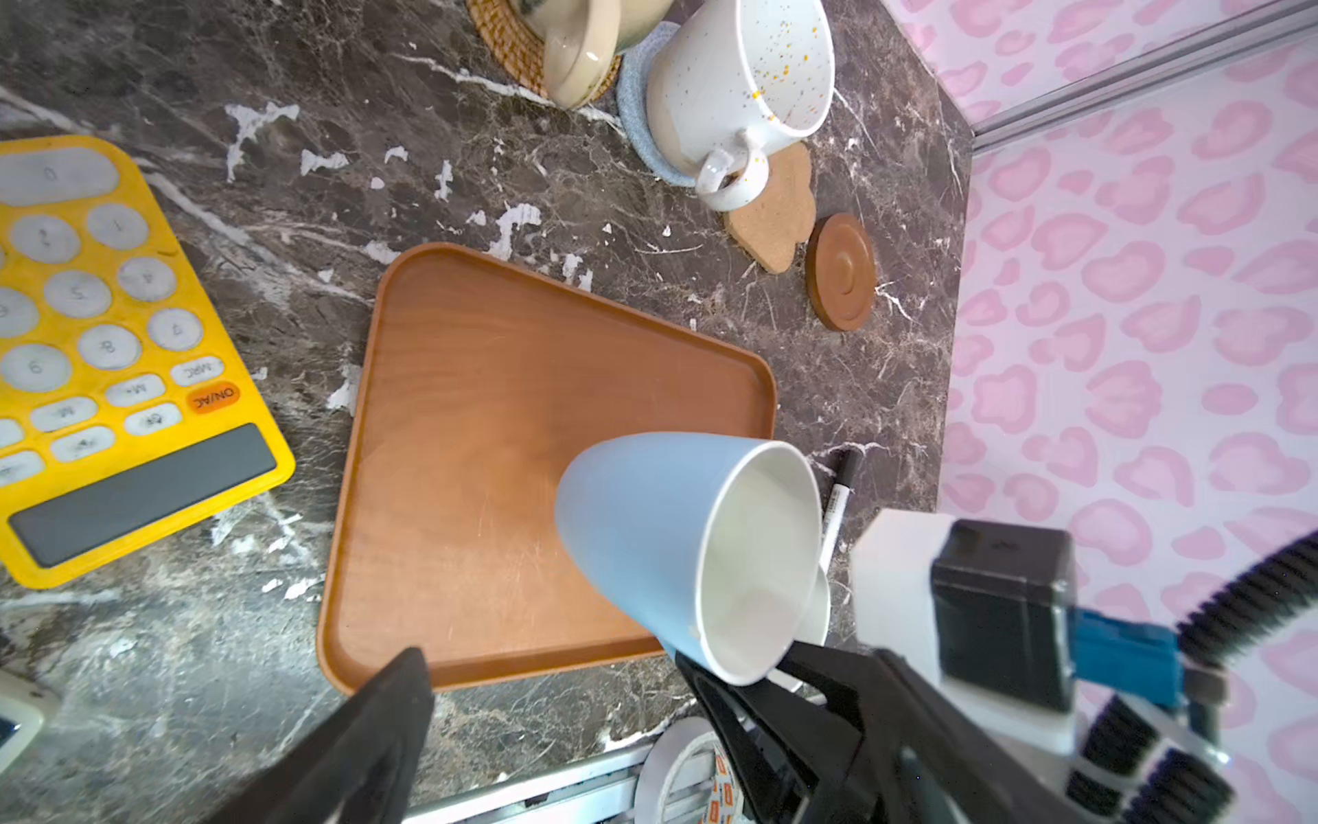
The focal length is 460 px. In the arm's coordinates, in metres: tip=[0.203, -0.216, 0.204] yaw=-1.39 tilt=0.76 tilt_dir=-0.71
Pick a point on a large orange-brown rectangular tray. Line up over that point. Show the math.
Large orange-brown rectangular tray: at (515, 370)
Going straight down, the gripper lands at: (420, 509)
Error right in the image ≈ 0.053 m
Error up in the image ≈ 0.072 m
Image right, in the arm's axes = (cos(yaw), sin(yaw)) = (cos(-1.39), sin(-1.39)) = (0.180, -0.984)
Image up, in the arm's axes = (-sin(yaw), cos(yaw)) = (0.984, 0.180)
Move = error right × image right + error up × image up = 0.053 × (0.180, -0.984) + 0.072 × (0.984, 0.180) = (0.080, -0.039) m
Target = tip + move = (0.203, -0.216) + (0.080, -0.039) = (0.283, -0.255) m
Length of the move = √(0.080² + (-0.039)²) = 0.089 m
Already lined up (within 0.02 m)? 0.089 ≥ 0.02, so no
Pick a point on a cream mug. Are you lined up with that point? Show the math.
Cream mug: at (738, 93)
Going straight down, the gripper lands at: (420, 509)
Error right in the image ≈ 0.145 m
Error up in the image ≈ 0.213 m
Image right, in the arm's axes = (cos(yaw), sin(yaw)) = (cos(-1.39), sin(-1.39)) = (0.180, -0.984)
Image up, in the arm's axes = (-sin(yaw), cos(yaw)) = (0.984, 0.180)
Move = error right × image right + error up × image up = 0.145 × (0.180, -0.984) + 0.213 × (0.984, 0.180) = (0.236, -0.104) m
Target = tip + move = (0.203, -0.216) + (0.236, -0.104) = (0.439, -0.320) m
Length of the move = √(0.236² + (-0.104)²) = 0.258 m
Lined up (within 0.02 m)? 0.258 ≥ 0.02, so no
